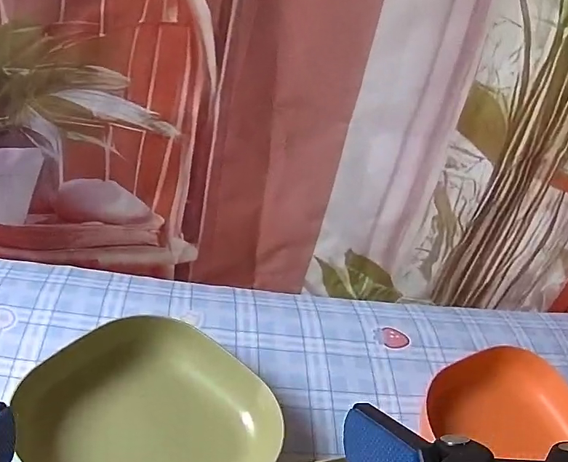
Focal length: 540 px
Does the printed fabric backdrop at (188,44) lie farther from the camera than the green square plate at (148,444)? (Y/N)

Y

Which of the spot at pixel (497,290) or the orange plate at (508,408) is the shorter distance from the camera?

The orange plate at (508,408) is in front.

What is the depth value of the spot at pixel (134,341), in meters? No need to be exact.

Roughly 0.33 meters.

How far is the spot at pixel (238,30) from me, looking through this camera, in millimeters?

The depth is 375 millimeters.

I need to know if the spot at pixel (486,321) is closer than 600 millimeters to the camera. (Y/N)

Y

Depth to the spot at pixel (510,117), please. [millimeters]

Looks like 423 millimeters.

